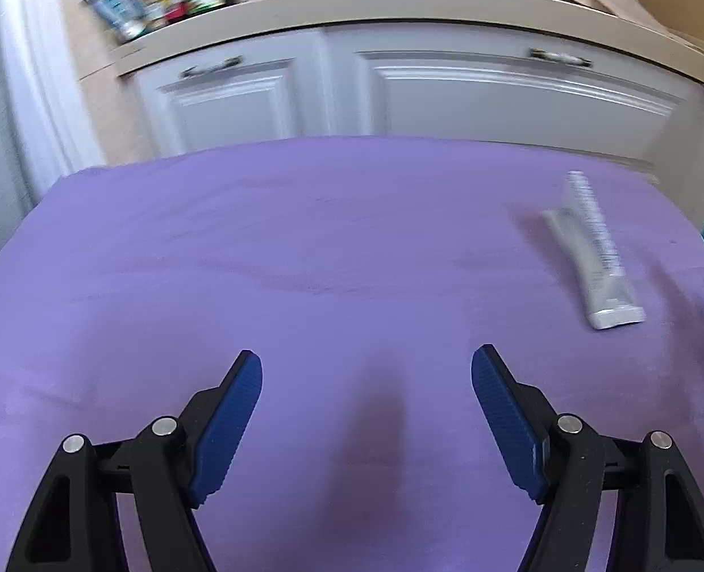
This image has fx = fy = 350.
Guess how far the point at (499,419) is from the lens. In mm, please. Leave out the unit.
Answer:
87
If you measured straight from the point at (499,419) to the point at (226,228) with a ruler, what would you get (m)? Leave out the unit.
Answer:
0.219
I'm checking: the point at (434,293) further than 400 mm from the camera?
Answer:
nope
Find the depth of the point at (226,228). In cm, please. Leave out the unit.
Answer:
24.2
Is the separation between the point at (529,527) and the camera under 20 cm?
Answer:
yep
